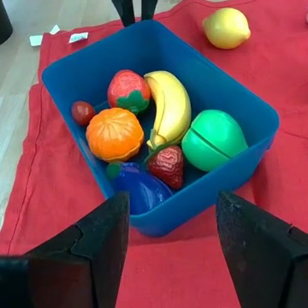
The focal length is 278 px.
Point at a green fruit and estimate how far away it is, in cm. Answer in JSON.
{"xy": [213, 140], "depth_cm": 20.7}
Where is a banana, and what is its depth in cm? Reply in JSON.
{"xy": [168, 102], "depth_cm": 25.5}
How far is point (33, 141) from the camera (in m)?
0.301
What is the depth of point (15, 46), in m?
0.428
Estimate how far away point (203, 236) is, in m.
0.211
